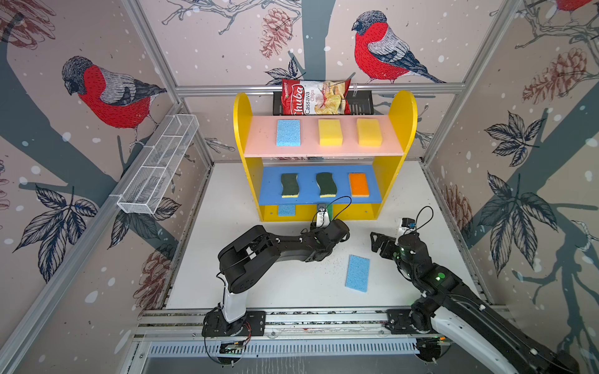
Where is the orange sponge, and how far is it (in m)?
(359, 183), 0.933 m
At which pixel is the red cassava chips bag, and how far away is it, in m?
(299, 97), 0.890 m
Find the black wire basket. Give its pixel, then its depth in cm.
(358, 100), 94.4 cm
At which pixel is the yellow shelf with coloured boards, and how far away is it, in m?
(291, 165), 1.254 m
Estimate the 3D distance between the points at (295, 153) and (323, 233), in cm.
26.8
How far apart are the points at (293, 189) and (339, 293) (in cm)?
41.9
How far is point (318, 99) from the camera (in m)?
0.89
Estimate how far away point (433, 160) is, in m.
1.23
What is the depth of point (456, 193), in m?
1.02
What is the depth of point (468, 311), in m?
0.51
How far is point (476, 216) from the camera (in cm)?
89.7
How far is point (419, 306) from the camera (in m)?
0.66
